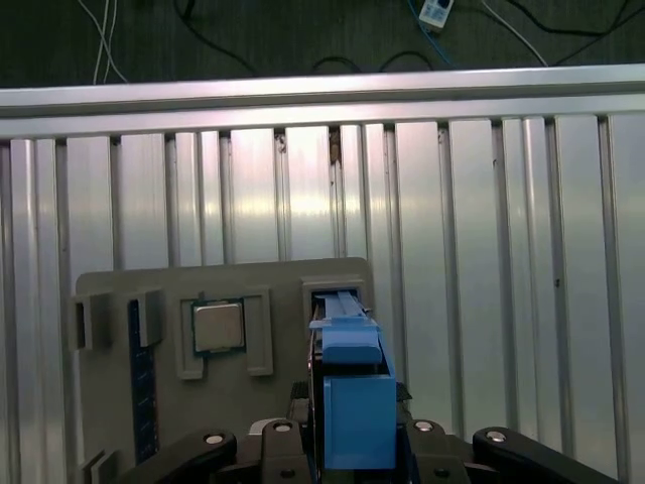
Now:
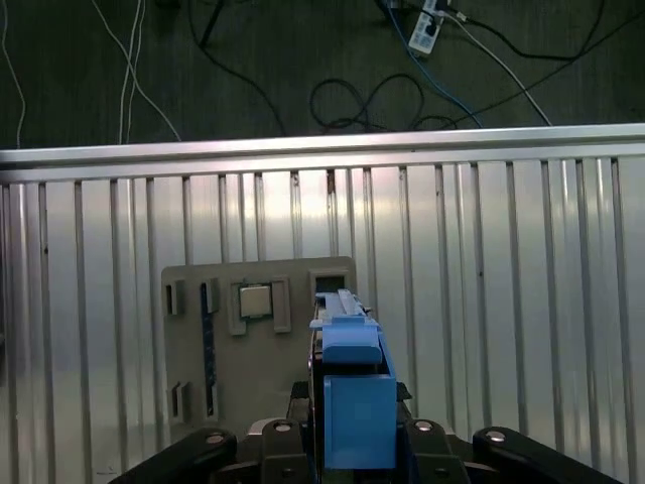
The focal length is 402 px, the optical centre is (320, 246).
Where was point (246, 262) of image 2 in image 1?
[205, 266]
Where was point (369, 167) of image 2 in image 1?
[392, 123]
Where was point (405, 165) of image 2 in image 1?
[447, 121]
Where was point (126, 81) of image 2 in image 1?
[99, 59]
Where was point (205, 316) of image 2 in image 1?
[137, 351]
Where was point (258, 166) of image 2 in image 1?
[225, 121]
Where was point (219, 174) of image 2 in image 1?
[165, 134]
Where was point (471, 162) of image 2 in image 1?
[545, 117]
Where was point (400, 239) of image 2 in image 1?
[440, 232]
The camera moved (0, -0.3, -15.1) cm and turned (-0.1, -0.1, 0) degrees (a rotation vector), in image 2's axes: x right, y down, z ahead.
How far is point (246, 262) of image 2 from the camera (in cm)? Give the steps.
In image 1: (205, 266)
Lens distortion: small
Without the rotation = (205, 266) rotated by (0.1, 0.1, 0) degrees = (206, 265)
Disparity in x = 206 - 246 = -40 px
Pixels from centre = 206 - 320 = -114 px
Depth = (focal length · move right - pixels from centre · move ahead) / disparity = (402 · 0 - (-114) · (-15.1)) / (-40) = (0 - 1721.4) / (-40) = -1721.4 / (-40) = 43.0 cm
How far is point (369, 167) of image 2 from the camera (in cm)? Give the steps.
In image 1: (392, 123)
Lens distortion: small
Without the rotation = (392, 123) rotated by (0.1, 0.1, 0) degrees = (393, 122)
Disparity in y = 122 - 167 = -45 px
Pixels from centre = 122 - 246 = -124 px
Depth = (focal length · move down - pixels from centre · move ahead) / disparity = (402 · (-0.3) - (-124) · (-15.1)) / (-45) = (-120.6 - 1872.4) / (-45) = -1993 / (-45) = 44.3 cm
